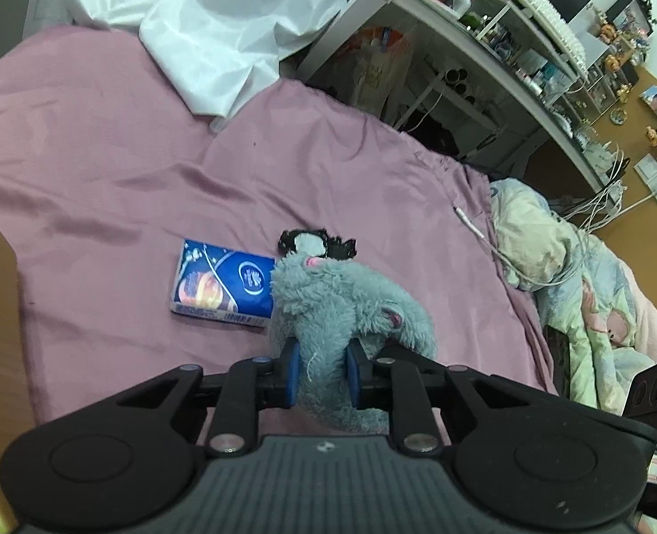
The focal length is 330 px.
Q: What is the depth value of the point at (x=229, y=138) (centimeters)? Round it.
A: 32
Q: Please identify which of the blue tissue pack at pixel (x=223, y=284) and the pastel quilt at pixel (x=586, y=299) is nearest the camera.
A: blue tissue pack
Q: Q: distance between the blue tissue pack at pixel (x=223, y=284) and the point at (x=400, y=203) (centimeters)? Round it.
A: 28
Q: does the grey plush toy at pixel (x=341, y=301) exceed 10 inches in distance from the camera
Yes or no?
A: No
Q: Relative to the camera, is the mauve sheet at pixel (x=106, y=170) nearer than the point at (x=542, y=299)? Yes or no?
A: Yes
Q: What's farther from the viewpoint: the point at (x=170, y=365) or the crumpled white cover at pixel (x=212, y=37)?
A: crumpled white cover at pixel (x=212, y=37)
